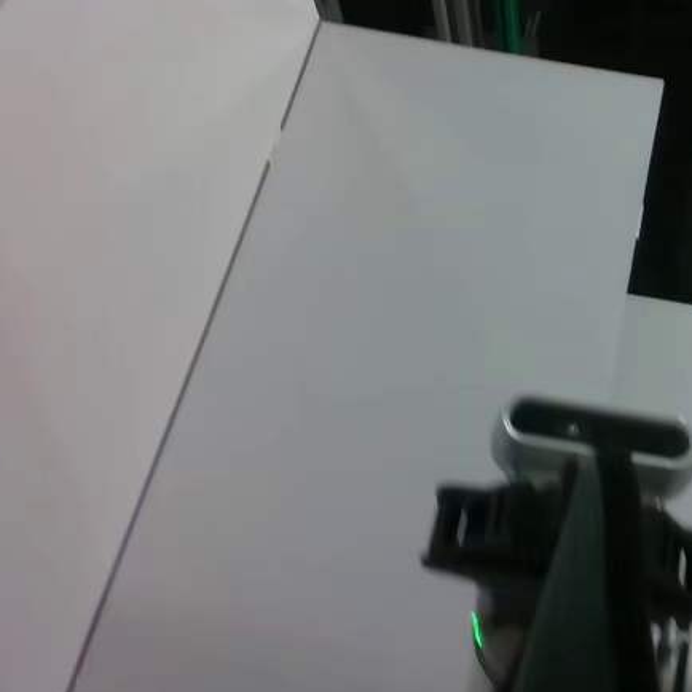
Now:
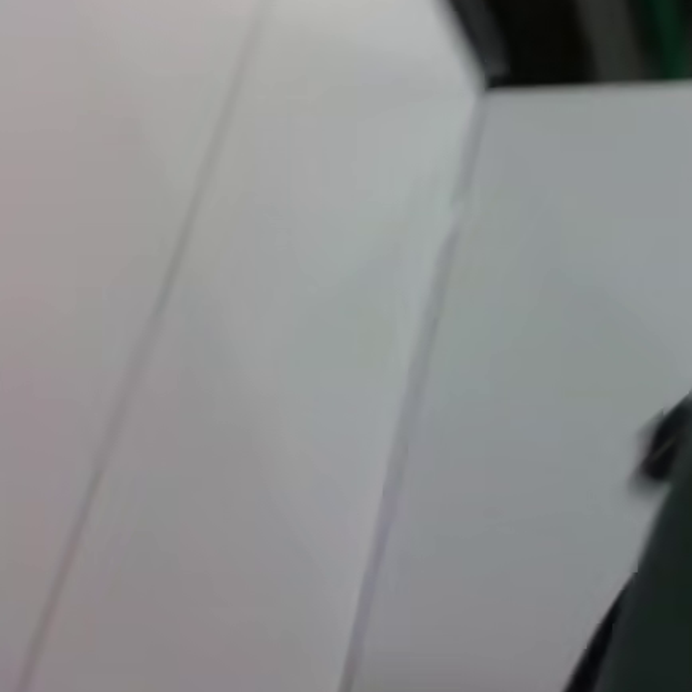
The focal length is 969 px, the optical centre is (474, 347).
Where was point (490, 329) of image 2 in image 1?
[298, 278]
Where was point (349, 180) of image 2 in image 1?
[161, 82]
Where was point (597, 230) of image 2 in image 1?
[427, 192]
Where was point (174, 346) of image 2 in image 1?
out of view
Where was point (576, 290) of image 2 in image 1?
[397, 251]
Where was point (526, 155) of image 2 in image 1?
[363, 99]
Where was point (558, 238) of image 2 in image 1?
[386, 193]
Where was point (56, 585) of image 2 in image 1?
out of view
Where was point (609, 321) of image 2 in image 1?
[427, 289]
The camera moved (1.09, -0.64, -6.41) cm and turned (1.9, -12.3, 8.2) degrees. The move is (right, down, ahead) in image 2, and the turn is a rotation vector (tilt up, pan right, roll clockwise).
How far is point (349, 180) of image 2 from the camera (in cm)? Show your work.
In image 1: (161, 82)
Lens distortion: small
With the camera's turn undone = (161, 82) rotated by (-1.9, 12.3, -8.2) degrees = (350, 158)
Disparity in y = 158 - 180 = -22 px
Pixels from centre = 158 - 347 = -189 px
Depth = (focal length × move down - pixels from centre × move ahead) / disparity = (969 × (-0.64) - (-189) × (-6.41)) / (-22) = (-620.16 - 1211.49) / (-22) = -1831.65 / (-22) = 83.3 cm
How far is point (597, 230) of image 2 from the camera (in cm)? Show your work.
In image 1: (427, 192)
Lens distortion: small
With the camera's turn undone = (427, 192) rotated by (-1.9, 12.3, -8.2) degrees = (616, 217)
Disparity in x = 616 - 597 = 19 px
Pixels from centre = 616 - 474 = 142 px
Depth = (focal length × move right - pixels from centre × move ahead) / disparity = (969 × 1.09 - 142 × (-6.41)) / 19 = (1056.21 - (-910.22)) / 19 = 1966.43 / 19 = 103.5 cm
